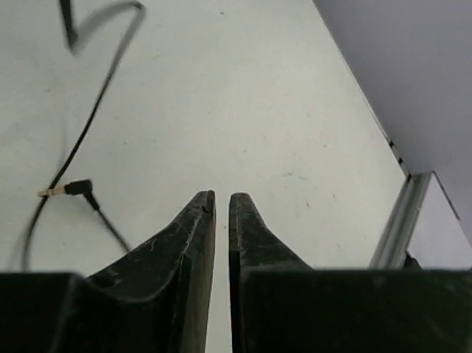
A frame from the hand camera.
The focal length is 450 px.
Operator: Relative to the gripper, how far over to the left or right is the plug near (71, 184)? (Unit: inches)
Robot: 3.6 in to the left, roughly.
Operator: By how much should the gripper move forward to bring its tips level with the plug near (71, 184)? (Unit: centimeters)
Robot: 6.4 cm.
